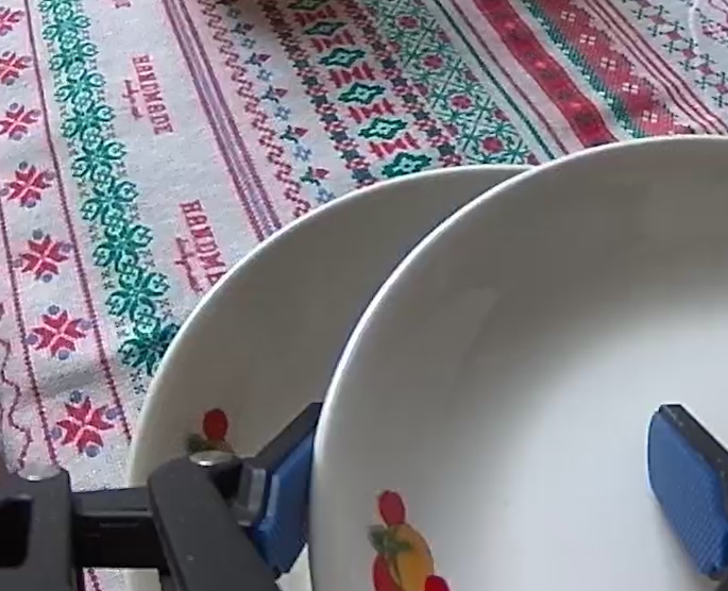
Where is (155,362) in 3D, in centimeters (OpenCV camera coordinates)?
(-5.6, 1.8, 20.8)

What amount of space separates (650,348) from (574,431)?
0.086ft

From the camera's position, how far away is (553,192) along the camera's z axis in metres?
0.158

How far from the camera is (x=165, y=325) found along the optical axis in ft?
0.700

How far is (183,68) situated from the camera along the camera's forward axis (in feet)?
0.876

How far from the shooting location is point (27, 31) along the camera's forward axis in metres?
0.270

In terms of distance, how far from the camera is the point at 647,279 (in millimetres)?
165

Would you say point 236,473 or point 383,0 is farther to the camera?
point 383,0

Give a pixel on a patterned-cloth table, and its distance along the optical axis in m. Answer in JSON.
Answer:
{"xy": [402, 29], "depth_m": 0.284}

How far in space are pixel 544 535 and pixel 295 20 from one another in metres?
0.212

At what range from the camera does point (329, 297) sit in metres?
0.179

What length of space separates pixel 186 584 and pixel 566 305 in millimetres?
108

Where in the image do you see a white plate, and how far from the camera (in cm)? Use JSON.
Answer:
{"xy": [725, 368], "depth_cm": 16.1}

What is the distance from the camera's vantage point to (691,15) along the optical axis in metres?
0.310

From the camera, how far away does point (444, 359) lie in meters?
0.150

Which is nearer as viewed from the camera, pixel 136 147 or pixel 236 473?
pixel 236 473

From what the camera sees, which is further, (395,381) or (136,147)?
(136,147)

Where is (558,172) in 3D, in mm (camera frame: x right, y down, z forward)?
(40, -25, 158)

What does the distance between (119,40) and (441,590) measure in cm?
22.4
